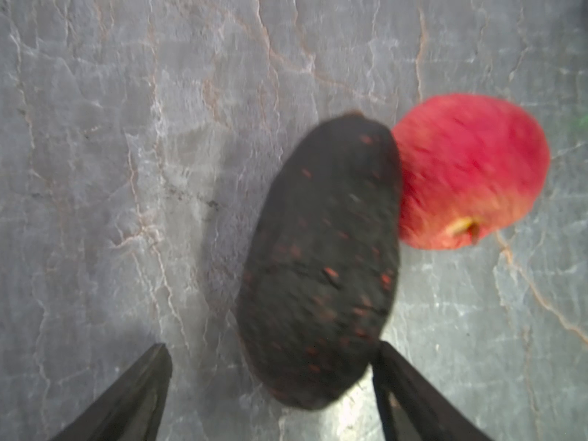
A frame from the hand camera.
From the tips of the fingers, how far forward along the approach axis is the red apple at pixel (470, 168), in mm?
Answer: Roughly 20 mm.
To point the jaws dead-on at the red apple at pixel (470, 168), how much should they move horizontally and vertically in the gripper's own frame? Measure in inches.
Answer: The sideways and vertical offset from the gripper's axis to the red apple at pixel (470, 168) is 2.8 in right and 2.5 in up.
